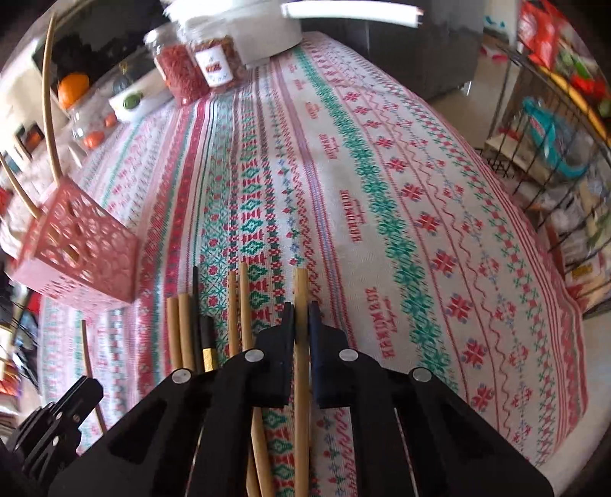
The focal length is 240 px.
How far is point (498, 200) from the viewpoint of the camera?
130 mm

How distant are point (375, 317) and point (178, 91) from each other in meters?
0.394

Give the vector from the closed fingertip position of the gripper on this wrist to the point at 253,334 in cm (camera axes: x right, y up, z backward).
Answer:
(-2.9, -1.1, -0.1)

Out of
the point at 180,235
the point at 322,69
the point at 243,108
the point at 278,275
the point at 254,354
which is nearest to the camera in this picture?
the point at 254,354

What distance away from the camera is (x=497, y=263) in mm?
112

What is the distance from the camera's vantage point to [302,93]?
23.3 centimetres

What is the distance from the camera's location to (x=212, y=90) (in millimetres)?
269

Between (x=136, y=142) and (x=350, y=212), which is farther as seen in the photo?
(x=136, y=142)

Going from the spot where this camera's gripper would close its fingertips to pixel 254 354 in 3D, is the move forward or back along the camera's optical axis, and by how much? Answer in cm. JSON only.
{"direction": "back", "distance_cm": 5.6}

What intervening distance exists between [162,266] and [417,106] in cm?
28.7

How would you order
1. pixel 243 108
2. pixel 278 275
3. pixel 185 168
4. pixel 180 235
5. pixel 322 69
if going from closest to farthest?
1. pixel 278 275
2. pixel 180 235
3. pixel 185 168
4. pixel 243 108
5. pixel 322 69

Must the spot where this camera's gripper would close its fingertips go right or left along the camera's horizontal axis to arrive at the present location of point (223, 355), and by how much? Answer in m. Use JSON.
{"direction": "left", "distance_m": 0.048}

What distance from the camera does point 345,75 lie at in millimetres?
243

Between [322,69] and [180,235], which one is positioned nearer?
[180,235]

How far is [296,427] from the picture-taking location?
0.095 m

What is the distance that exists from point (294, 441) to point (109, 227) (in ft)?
0.672

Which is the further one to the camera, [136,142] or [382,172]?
[136,142]

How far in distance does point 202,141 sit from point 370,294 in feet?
0.771

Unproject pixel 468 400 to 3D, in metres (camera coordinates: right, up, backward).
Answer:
(0.091, -0.081, -0.085)

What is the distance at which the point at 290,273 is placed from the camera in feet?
0.468

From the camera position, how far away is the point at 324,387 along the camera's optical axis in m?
0.062

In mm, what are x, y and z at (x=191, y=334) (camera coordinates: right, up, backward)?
(-70, -52, -133)

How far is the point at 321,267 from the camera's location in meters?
0.140

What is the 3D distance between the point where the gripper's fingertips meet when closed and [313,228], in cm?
5.7

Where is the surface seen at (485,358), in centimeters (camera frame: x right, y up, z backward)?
(10.4, -6.0, -9.2)

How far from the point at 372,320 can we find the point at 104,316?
0.227 meters

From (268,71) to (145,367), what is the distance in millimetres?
403
